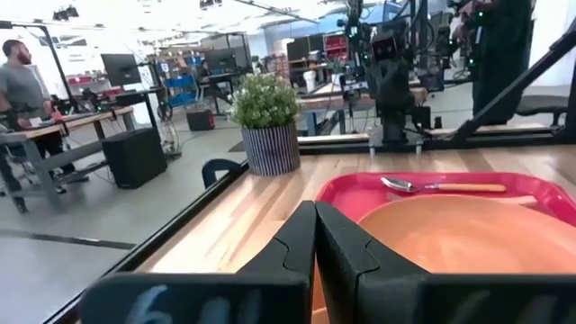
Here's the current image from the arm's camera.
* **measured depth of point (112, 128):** 3992 mm
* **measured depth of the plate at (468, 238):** 376 mm
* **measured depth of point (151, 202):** 3053 mm
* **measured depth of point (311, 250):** 67 mm
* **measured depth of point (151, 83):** 4902 mm
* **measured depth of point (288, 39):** 4992 mm
